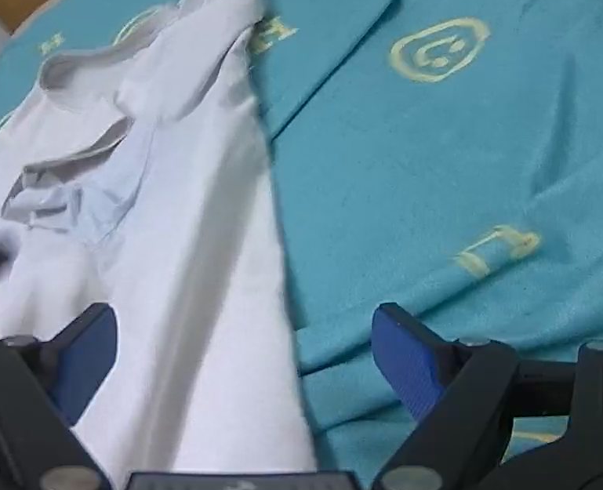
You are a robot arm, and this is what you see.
The range from the camera to the spot at (x=178, y=115) is 407mm.
The spot at (x=596, y=217) and the spot at (x=235, y=379) sit about 182mm from each other.
The straight-line distance between the spot at (x=390, y=189) and the spot at (x=467, y=248) is 80mm.
From the viewpoint of this photo, the spot at (x=286, y=295) is 302mm away.
Between the spot at (x=286, y=295) and the spot at (x=162, y=92), the distance is 223mm.
The camera is separated from the spot at (x=390, y=189) by 326mm.
From the lens, the spot at (x=162, y=92) is about 438mm away.
Along the camera's viewing axis, the spot at (x=596, y=217) is 254mm out.
